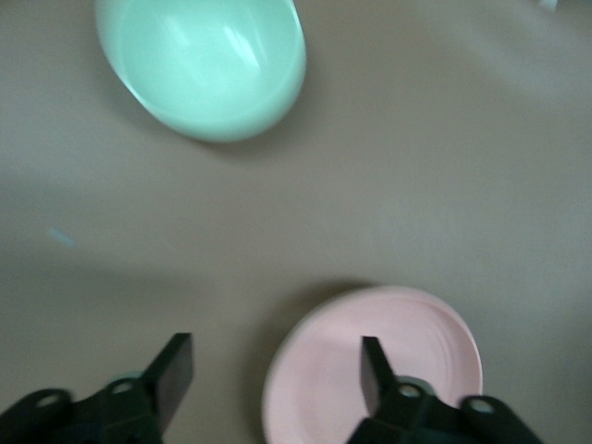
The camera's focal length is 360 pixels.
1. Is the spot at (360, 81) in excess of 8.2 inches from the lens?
yes
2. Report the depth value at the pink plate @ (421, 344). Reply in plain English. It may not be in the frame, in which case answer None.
It's 12.5 inches away.
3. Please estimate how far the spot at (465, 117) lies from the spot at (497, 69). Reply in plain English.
Approximately 2.4 inches.
